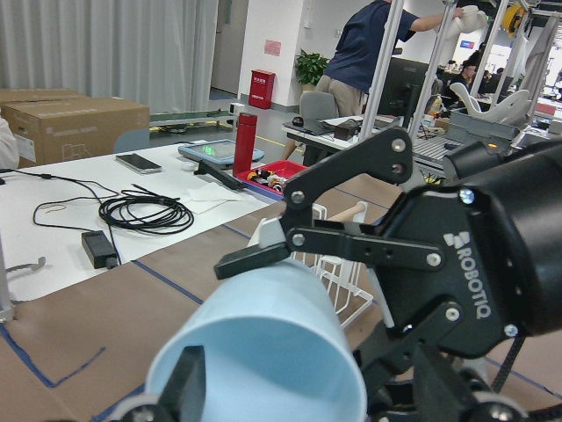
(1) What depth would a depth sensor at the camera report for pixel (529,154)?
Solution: 18.0 cm
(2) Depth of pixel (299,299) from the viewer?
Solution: 15.4 cm
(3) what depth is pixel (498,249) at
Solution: 16.6 cm
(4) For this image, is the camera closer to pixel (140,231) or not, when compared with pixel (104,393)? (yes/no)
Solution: no
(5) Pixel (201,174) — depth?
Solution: 139.3 cm
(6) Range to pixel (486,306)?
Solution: 17.7 cm
